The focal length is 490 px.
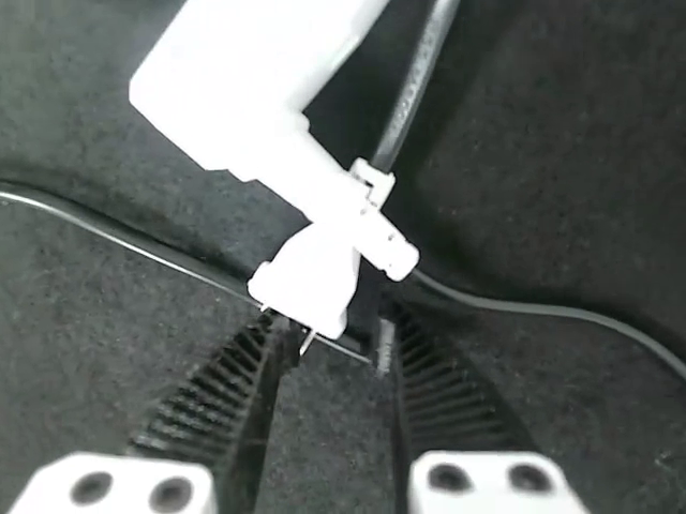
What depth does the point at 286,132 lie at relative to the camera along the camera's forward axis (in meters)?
0.084

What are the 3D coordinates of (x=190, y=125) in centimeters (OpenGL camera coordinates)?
(-2.5, 2.1, -8.3)

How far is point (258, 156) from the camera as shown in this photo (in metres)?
0.085

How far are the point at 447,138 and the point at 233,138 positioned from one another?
4.5 centimetres

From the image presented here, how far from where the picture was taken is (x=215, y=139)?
8.4cm

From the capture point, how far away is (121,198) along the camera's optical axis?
0.115 m

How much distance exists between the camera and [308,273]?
10.6cm

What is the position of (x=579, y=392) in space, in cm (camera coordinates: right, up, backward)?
(5.8, -3.4, -11.8)

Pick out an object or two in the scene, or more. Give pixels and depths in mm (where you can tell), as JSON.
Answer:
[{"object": "small white plug", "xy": [313, 273], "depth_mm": 106}, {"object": "thin black cable", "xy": [515, 311]}, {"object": "larger white housing", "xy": [252, 91], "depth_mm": 80}]

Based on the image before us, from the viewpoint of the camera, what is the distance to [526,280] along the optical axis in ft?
0.360

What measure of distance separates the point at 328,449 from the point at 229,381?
0.160 feet

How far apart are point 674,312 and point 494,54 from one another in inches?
2.74

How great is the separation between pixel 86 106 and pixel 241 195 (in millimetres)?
39

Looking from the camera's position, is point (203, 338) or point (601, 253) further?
point (203, 338)

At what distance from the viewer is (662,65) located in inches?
3.61

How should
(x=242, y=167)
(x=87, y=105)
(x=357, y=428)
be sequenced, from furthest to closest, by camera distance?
(x=357, y=428) > (x=87, y=105) > (x=242, y=167)

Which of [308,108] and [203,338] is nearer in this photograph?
[308,108]

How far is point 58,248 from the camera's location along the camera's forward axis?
122mm
